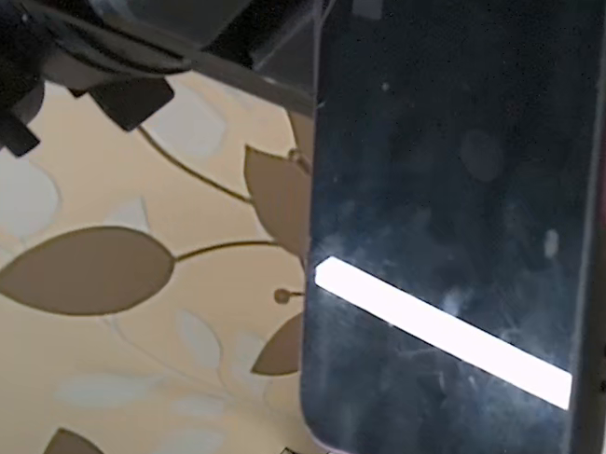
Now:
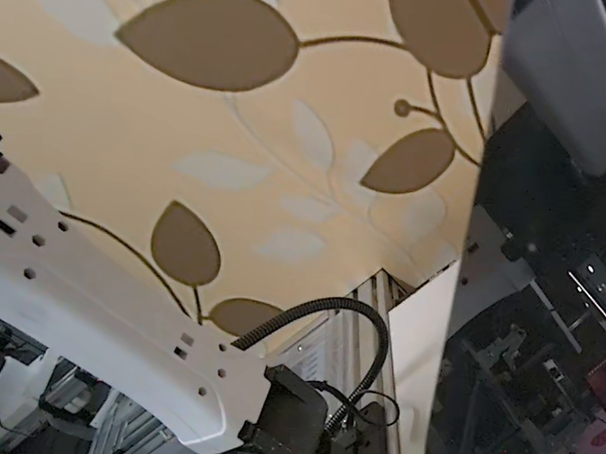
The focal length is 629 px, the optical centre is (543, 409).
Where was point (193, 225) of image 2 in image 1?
[82, 448]
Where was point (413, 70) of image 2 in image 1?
[287, 261]
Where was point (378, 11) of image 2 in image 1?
[245, 218]
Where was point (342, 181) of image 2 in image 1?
[233, 373]
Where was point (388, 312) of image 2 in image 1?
out of view
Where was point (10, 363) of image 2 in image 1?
out of view
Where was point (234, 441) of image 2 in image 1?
out of view
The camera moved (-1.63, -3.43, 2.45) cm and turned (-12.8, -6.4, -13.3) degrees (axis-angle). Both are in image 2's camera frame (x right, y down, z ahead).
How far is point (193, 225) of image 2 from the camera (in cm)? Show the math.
In image 1: (82, 448)
Lens distortion: small, but non-square pixels can throw off triangulation
Depth by eye ≈ 69.3 cm
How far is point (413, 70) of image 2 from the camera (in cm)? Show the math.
In image 1: (287, 261)
Lens distortion: small, but non-square pixels can throw off triangulation
Depth by eye ≈ 63.8 cm
